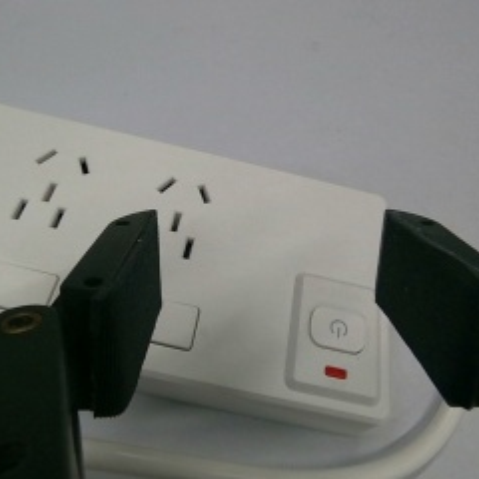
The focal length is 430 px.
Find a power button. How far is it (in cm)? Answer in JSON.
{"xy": [338, 330], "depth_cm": 13.3}
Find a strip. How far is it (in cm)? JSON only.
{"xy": [18, 220], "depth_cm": 14.0}
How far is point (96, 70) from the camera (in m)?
0.21
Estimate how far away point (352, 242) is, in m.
0.15
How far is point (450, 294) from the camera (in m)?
0.08
